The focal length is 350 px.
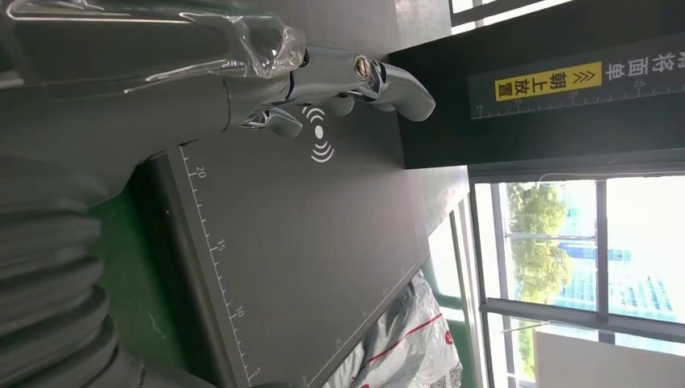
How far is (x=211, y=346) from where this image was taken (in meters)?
0.188

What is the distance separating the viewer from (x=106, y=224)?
0.165 metres
